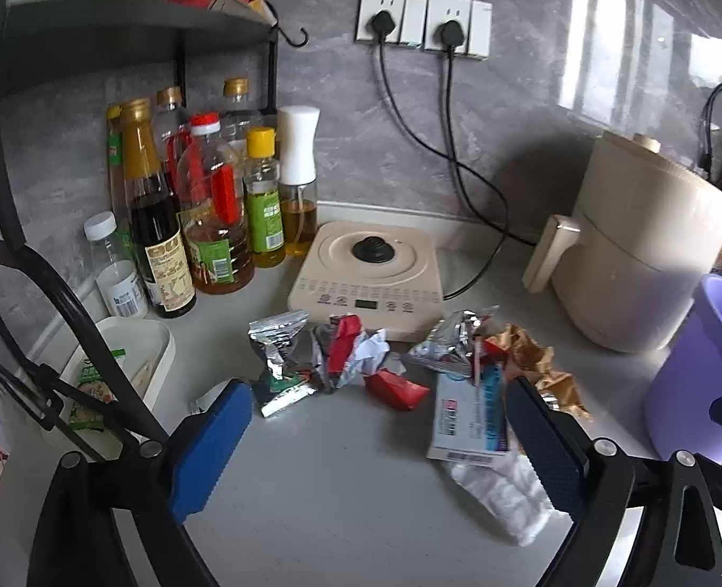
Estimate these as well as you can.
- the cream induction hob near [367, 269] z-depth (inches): 15.8
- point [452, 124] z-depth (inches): 15.9
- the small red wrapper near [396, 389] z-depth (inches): 10.5
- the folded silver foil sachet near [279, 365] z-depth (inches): 9.6
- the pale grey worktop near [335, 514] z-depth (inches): 7.9
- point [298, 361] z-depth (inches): 10.4
